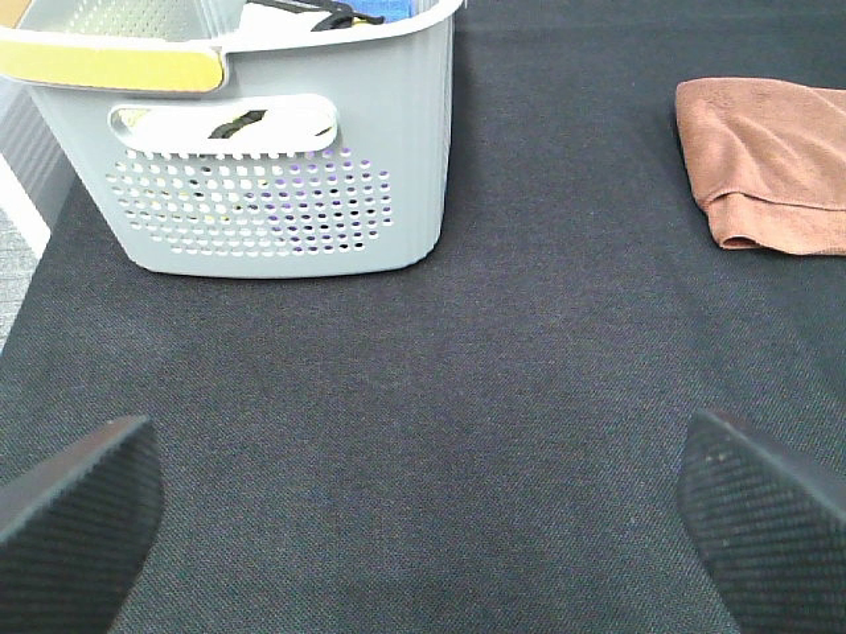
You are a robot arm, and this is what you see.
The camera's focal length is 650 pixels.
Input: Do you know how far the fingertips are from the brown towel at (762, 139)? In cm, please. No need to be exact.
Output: 44 centimetres away.
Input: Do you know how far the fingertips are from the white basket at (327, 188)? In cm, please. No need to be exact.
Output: 26 centimetres away.
